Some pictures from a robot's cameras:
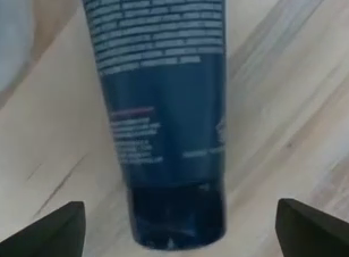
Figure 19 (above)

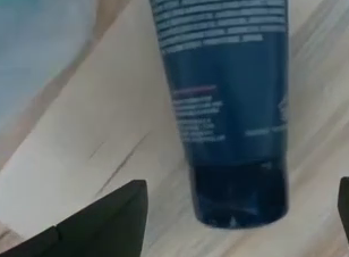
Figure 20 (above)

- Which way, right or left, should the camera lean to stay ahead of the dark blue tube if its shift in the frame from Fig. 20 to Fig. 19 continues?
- left
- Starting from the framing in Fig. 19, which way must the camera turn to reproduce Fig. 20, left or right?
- left
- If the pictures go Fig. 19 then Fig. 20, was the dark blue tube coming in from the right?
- no
